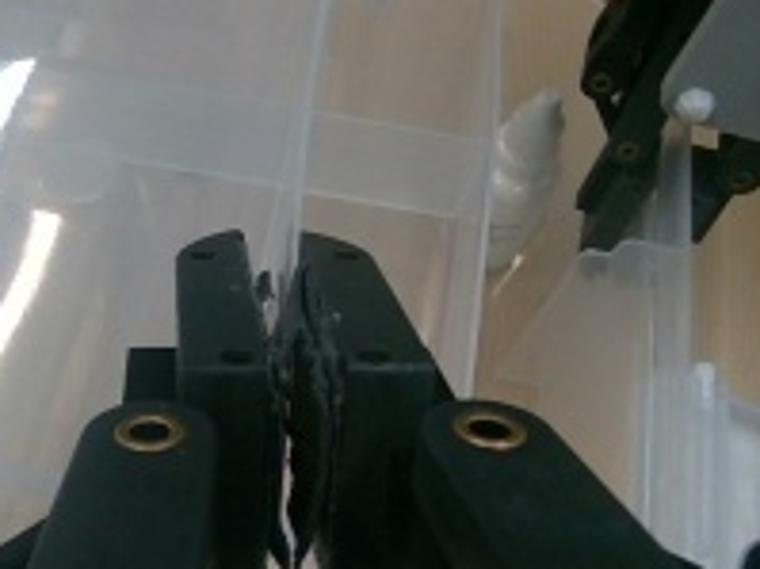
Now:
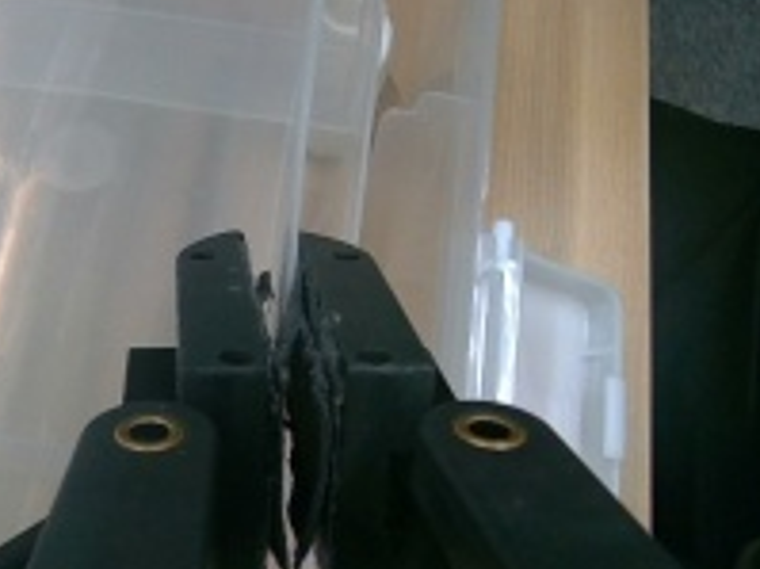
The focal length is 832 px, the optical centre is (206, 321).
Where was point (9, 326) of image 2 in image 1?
hidden
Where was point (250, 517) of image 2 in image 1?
on the gripper
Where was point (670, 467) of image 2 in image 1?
out of view
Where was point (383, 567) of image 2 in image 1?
on the gripper
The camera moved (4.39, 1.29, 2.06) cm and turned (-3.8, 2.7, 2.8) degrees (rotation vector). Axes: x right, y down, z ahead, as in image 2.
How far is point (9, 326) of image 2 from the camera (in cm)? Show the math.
Same point in image 1: hidden, so can't triangulate
Depth ≈ 22.5 cm
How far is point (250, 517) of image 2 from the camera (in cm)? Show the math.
Same point in image 1: it moves with the camera, so can't triangulate
Depth ≈ 8.6 cm
